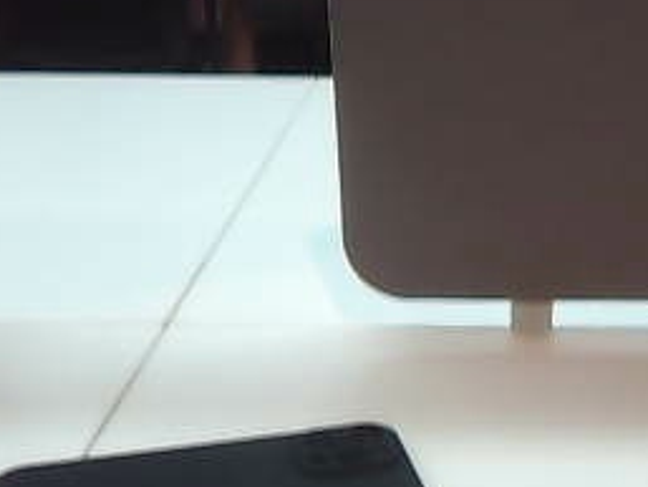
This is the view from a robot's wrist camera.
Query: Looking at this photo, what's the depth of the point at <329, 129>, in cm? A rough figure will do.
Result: 109 cm.
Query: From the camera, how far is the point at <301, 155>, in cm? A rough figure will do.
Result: 100 cm.
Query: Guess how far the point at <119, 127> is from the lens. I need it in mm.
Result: 1107 mm.
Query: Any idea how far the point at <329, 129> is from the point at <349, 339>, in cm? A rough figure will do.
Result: 49 cm.
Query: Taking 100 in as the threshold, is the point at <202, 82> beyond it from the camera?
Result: Nope.
